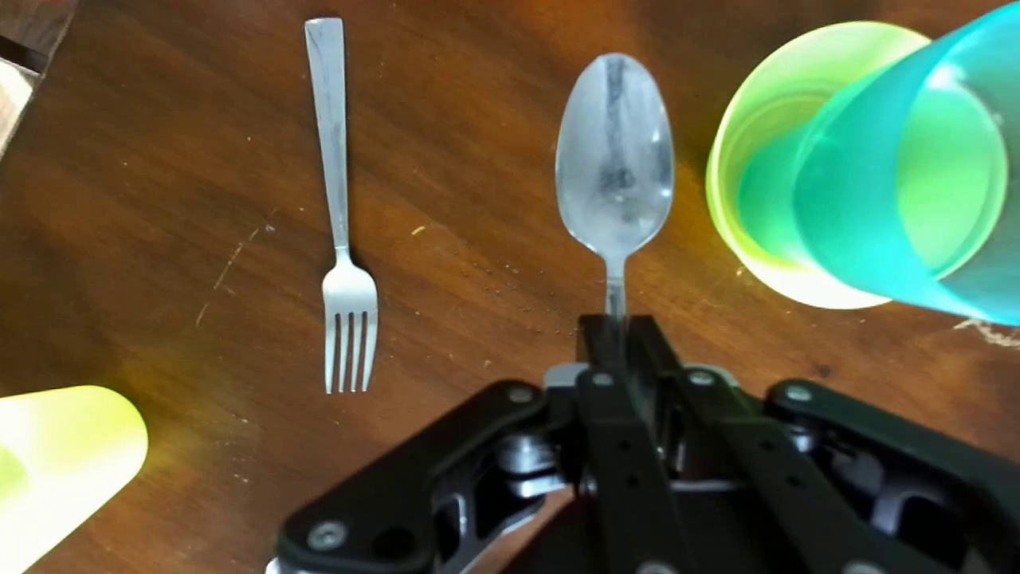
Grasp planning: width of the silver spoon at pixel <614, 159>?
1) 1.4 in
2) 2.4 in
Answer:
1
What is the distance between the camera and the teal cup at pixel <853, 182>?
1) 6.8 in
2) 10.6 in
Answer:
1
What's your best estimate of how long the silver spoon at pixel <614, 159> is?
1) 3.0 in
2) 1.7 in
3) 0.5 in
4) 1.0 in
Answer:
1
